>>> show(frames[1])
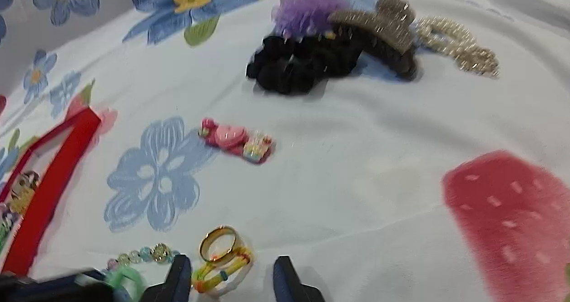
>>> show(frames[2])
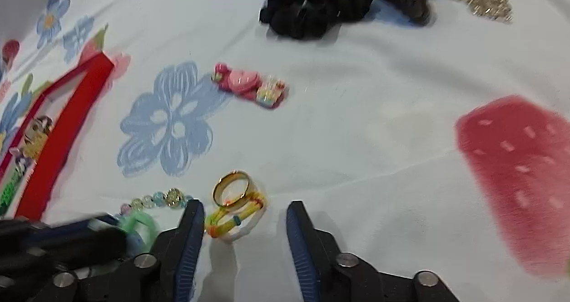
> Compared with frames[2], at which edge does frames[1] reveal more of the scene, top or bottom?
Top
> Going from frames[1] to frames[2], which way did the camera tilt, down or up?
Down
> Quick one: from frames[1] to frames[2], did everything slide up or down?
Up
